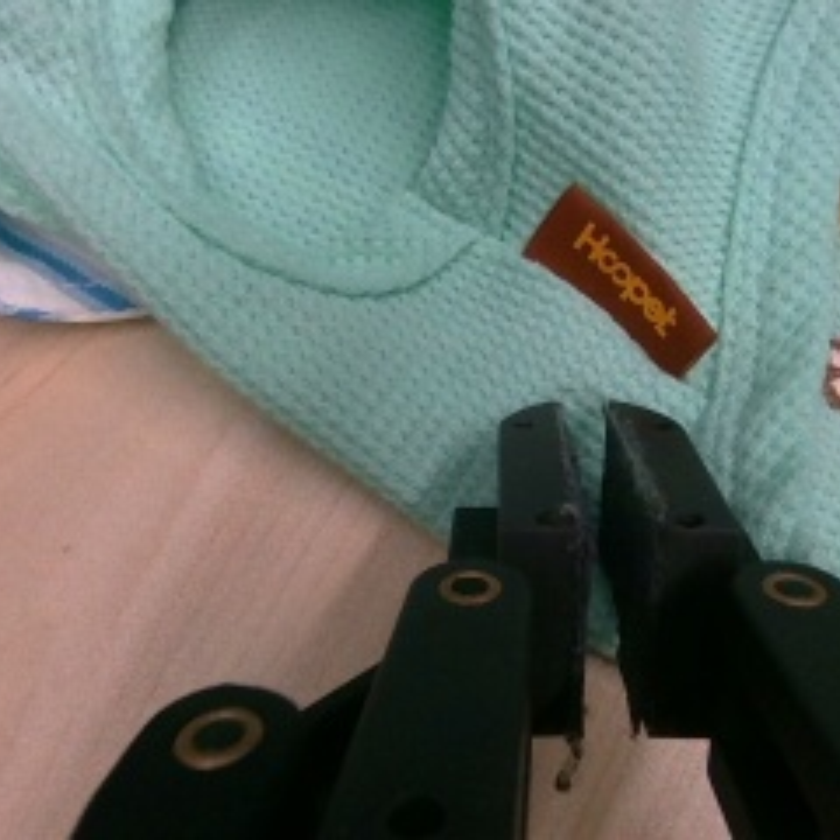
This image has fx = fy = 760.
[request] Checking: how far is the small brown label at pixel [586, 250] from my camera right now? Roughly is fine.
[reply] Looks like 4 inches.
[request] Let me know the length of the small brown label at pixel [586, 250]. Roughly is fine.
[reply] Probably 1 inch.
